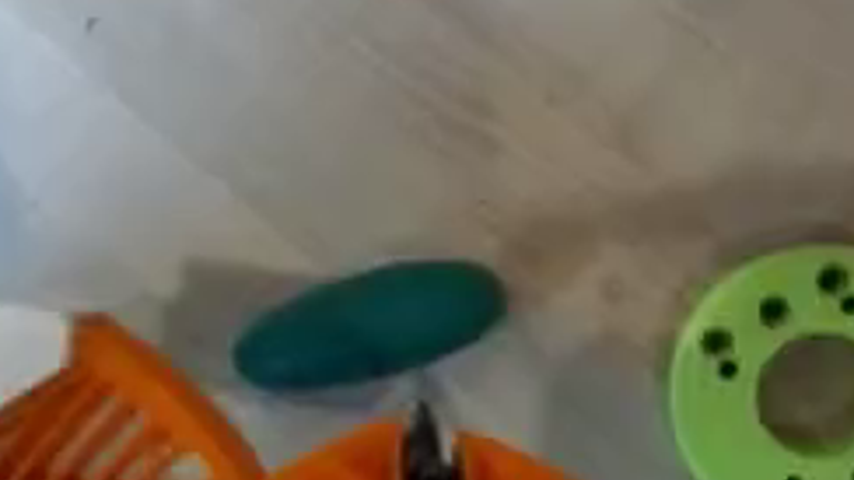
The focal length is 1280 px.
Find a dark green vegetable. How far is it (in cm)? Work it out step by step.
Location: (369, 327)
Endpoints: (235, 362), (501, 289)
Size in pixels = √((501 − 235)² + (362 − 289)²) = 276 px
Real size ≈ 8.8 cm
Depth = focal length × real size ÷ size in pixels = 1280 × 8.8 ÷ 276 = 40.8 cm
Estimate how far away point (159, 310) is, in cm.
43.9
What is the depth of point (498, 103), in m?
0.405
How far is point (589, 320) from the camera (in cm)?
41.0
